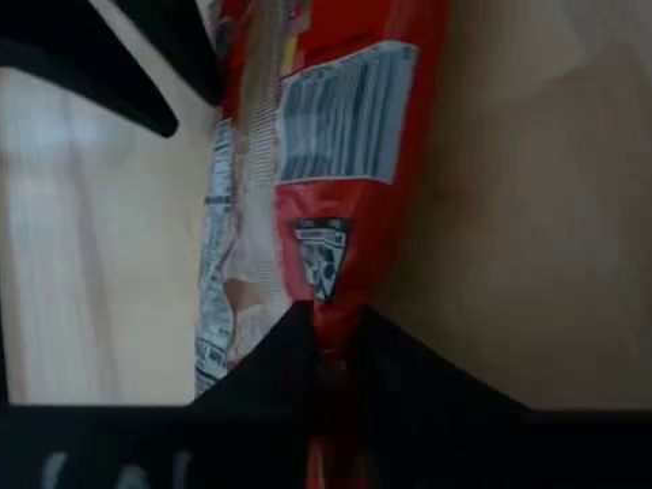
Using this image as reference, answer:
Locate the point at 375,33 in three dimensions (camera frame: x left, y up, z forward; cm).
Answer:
(-1.1, 4.6, 9.8)

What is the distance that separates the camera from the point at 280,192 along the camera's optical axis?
0.361ft

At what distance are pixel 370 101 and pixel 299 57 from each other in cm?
2.9

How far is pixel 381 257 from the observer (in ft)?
0.321

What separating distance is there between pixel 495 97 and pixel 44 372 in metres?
0.366

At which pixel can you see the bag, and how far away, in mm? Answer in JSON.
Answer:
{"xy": [318, 177], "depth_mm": 102}

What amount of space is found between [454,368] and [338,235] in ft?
0.124

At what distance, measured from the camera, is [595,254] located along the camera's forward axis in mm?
85

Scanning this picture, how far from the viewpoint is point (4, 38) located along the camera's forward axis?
128 mm

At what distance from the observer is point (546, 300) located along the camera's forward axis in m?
0.090

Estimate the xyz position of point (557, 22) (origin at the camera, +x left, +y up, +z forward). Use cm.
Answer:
(-4.5, 4.4, 9.0)

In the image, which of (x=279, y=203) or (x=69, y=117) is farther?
(x=69, y=117)

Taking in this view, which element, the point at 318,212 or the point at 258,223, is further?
the point at 258,223

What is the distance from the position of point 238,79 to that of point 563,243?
0.107m

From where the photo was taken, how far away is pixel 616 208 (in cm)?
8.3

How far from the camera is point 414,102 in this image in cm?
9.6

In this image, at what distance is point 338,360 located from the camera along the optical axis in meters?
0.095
